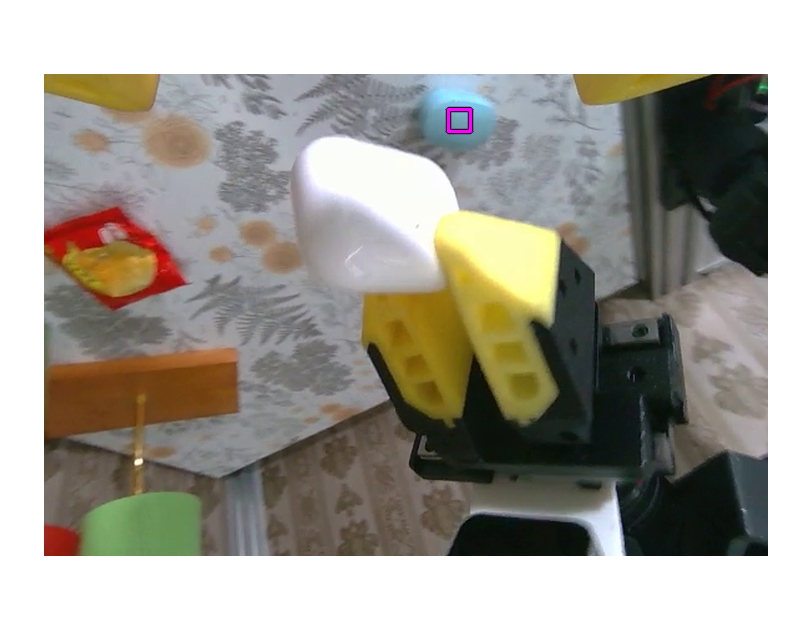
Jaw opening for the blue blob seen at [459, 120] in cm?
5.8 cm.
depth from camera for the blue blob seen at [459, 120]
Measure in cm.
35.4 cm.
